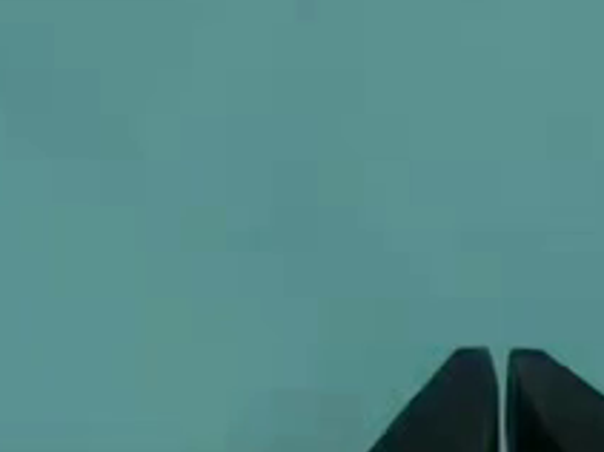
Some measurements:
How far does the camera sit from pixel (138,201)? Reply in plain English.
Pixel (138,201) sits about 28.1 centimetres away.
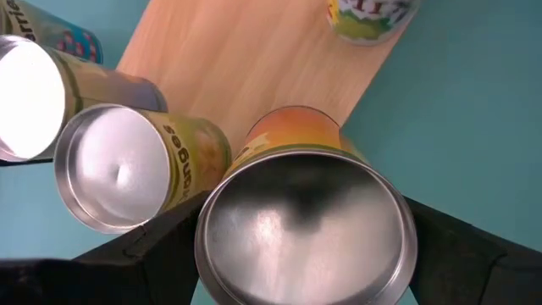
How far does the camera sit from pixel (163,239)? Reply in plain English.
Pixel (163,239) sits about 6.7 centimetres away.
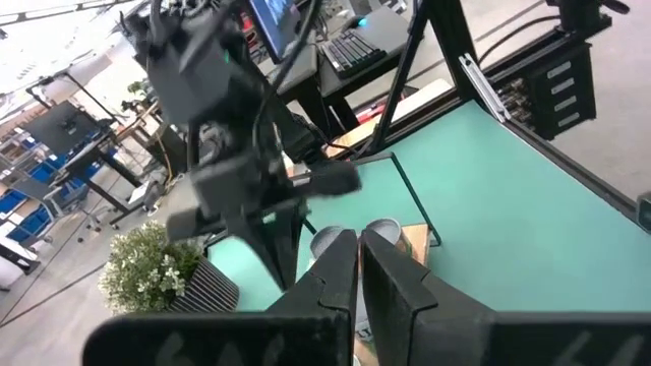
How far does the camera sit from pixel (114,262)? Reply in plain English.
Pixel (114,262) sits about 53.1 centimetres away.
